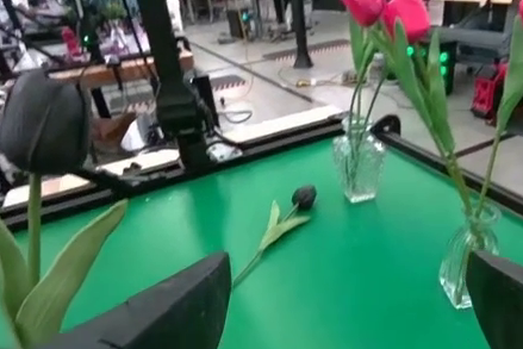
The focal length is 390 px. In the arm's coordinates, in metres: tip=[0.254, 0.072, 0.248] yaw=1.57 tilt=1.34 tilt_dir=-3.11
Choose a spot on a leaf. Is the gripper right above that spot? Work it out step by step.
Leaf: at (42, 311)
Spot straight below the gripper: below the picture
Error right in the picture: about -0.147 m
Error up in the picture: about 0.041 m
Picture right, in the arm's axes = (cos(yaw), sin(yaw)) = (cos(1.57), sin(1.57)) = (0.001, 1.000)
Picture up, in the arm's axes = (-sin(yaw), cos(yaw)) = (-1.000, 0.001)
Move = error right * picture right + error up * picture up = -0.147 * (0.001, 1.000) + 0.041 * (-1.000, 0.001) = (-0.041, -0.147) m
Target = tip + move = (0.254, 0.072) + (-0.041, -0.147) = (0.213, -0.075) m
Length of the move = sqrt((-0.041)^2 + (-0.147)^2) = 0.153 m
Lined up (within 0.02 m)? 0.153 >= 0.02, so no
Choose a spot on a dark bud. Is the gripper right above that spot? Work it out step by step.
Dark bud: at (42, 134)
Spot straight below the gripper: below the picture
Error right in the picture: about -0.126 m
Error up in the picture: about 0.072 m
Picture right, in the arm's axes = (cos(yaw), sin(yaw)) = (cos(1.57), sin(1.57)) = (0.001, 1.000)
Picture up, in the arm's axes = (-sin(yaw), cos(yaw)) = (-1.000, 0.001)
Move = error right * picture right + error up * picture up = -0.126 * (0.001, 1.000) + 0.072 * (-1.000, 0.001) = (-0.072, -0.126) m
Target = tip + move = (0.254, 0.072) + (-0.072, -0.126) = (0.182, -0.054) m
Length of the move = sqrt((-0.072)^2 + (-0.126)^2) = 0.145 m
Lined up (within 0.02 m)? 0.145 >= 0.02, so no
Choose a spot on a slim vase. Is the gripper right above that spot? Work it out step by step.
Slim vase: at (474, 238)
Spot straight below the gripper: below the picture
Error right in the picture: about 0.129 m
Error up in the picture: about 0.243 m
Picture right, in the arm's axes = (cos(yaw), sin(yaw)) = (cos(1.57), sin(1.57)) = (0.001, 1.000)
Picture up, in the arm's axes = (-sin(yaw), cos(yaw)) = (-1.000, 0.001)
Move = error right * picture right + error up * picture up = 0.129 * (0.001, 1.000) + 0.243 * (-1.000, 0.001) = (-0.243, 0.129) m
Target = tip + move = (0.254, 0.072) + (-0.243, 0.129) = (0.011, 0.201) m
Length of the move = sqrt((-0.243)^2 + 0.129^2) = 0.275 m
Lined up (within 0.02 m)? 0.275 >= 0.02, so no
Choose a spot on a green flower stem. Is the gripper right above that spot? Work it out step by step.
Green flower stem: at (35, 179)
Spot straight below the gripper: below the picture
Error right in the picture: about -0.141 m
Error up in the picture: about 0.072 m
Picture right, in the arm's axes = (cos(yaw), sin(yaw)) = (cos(1.57), sin(1.57)) = (0.001, 1.000)
Picture up, in the arm's axes = (-sin(yaw), cos(yaw)) = (-1.000, 0.001)
Move = error right * picture right + error up * picture up = -0.141 * (0.001, 1.000) + 0.072 * (-1.000, 0.001) = (-0.072, -0.141) m
Target = tip + move = (0.254, 0.072) + (-0.072, -0.141) = (0.182, -0.069) m
Length of the move = sqrt((-0.072)^2 + (-0.141)^2) = 0.158 m
Lined up (within 0.02 m)? 0.158 >= 0.02, so no
